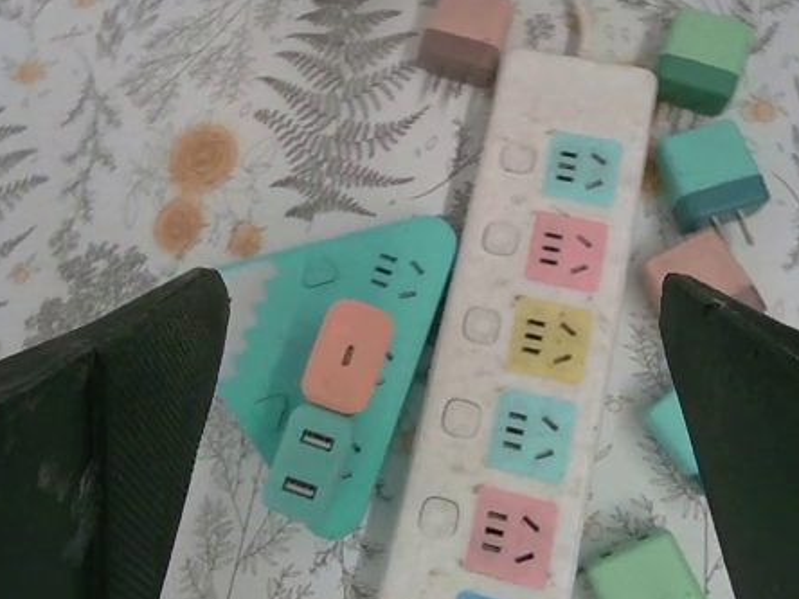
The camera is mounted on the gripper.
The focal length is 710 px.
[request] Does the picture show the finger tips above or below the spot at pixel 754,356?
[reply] In the picture, the finger tips are above the spot at pixel 754,356.
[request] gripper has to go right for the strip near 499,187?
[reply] yes
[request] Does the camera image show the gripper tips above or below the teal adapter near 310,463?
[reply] The gripper tips appear above the teal adapter near 310,463 in the camera image.
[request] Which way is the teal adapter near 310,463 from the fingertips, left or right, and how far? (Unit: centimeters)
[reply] Probably 4.8 centimeters to the left.
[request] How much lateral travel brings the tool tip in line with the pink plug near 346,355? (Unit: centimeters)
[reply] Roughly 3.6 centimeters to the left.
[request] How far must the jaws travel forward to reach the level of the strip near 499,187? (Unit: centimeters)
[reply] Roughly 14.2 centimeters.
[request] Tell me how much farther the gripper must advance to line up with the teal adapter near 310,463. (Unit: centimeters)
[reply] Estimated 1.2 centimeters.
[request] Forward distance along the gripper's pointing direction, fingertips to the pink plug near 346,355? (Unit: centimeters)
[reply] The pink plug near 346,355 is 5.0 centimeters ahead.
